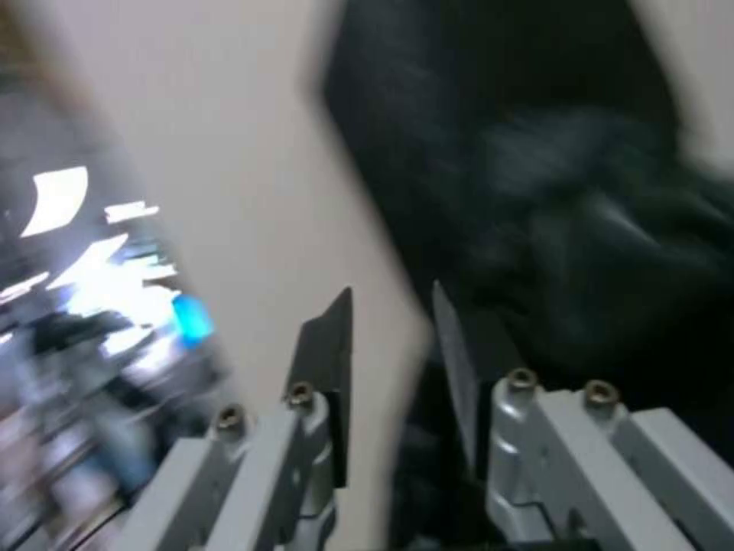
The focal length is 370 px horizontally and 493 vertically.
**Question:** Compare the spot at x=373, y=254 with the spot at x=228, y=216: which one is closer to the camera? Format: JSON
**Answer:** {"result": "spot at x=373, y=254"}

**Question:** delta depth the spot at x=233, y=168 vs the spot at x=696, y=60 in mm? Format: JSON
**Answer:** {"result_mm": 246}

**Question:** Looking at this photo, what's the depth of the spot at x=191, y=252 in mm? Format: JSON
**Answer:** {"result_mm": 716}

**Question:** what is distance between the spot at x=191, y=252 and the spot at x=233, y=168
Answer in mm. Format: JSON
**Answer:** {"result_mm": 182}

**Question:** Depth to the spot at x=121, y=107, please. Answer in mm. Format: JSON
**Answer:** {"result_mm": 690}

